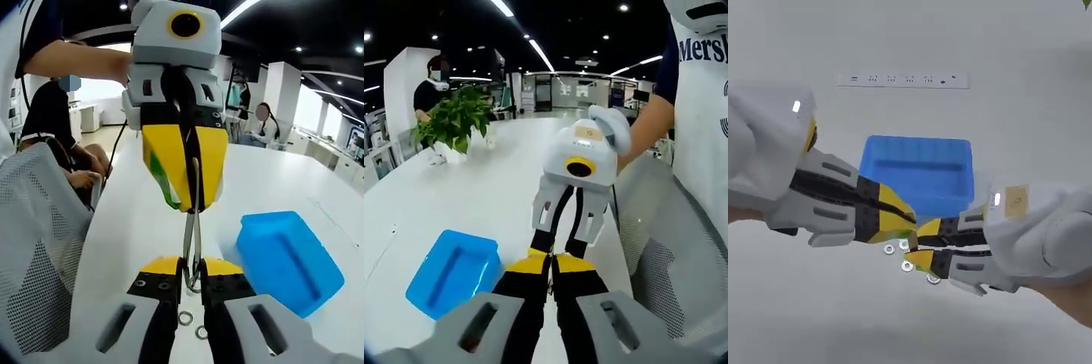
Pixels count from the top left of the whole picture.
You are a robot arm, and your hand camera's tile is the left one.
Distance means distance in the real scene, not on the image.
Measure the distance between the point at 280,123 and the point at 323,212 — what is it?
7.334 ft

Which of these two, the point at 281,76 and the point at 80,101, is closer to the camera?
the point at 281,76

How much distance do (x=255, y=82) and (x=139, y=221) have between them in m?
1.851

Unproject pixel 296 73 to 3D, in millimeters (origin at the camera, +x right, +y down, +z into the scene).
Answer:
(2925, -2907, 2680)

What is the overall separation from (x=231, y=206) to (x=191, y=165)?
10.19 inches

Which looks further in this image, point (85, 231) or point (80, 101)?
point (80, 101)

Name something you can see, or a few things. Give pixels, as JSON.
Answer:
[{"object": "grey mesh chair", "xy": [17, 249]}]

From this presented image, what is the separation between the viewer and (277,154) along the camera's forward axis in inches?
28.38

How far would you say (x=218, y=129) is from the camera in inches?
3.73

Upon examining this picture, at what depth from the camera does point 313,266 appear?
0.161 metres

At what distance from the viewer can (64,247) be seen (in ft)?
0.592

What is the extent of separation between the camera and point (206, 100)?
106 mm

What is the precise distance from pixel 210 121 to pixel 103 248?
0.218 m

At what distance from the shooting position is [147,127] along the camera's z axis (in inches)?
3.26

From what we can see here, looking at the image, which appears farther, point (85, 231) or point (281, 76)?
point (281, 76)

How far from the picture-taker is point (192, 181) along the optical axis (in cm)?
8.2

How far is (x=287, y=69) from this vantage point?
2.633m

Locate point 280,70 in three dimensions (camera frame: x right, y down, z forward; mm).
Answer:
(2416, -2867, 2761)
